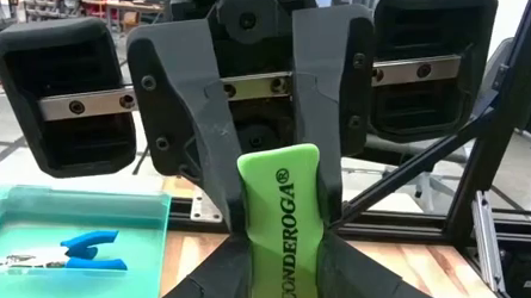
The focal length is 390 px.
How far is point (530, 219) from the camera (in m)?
0.726
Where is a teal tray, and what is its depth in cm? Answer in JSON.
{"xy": [41, 289], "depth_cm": 46.3}
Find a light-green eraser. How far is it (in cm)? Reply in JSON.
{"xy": [282, 234], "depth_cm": 10.2}
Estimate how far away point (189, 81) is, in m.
0.128
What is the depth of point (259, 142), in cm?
16.1
